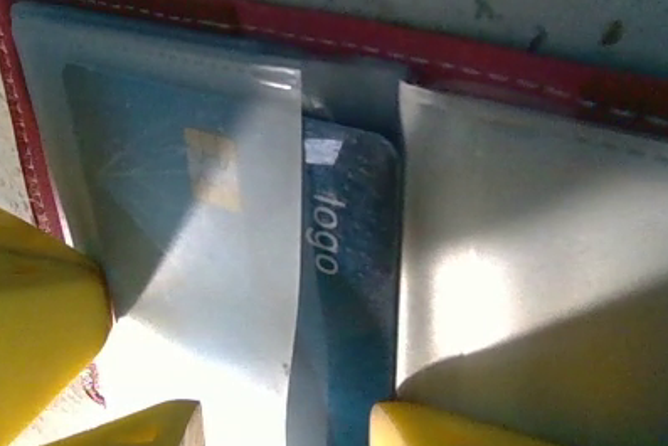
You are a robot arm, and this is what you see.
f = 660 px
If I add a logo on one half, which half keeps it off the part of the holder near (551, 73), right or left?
left
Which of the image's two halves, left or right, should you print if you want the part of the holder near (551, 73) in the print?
right
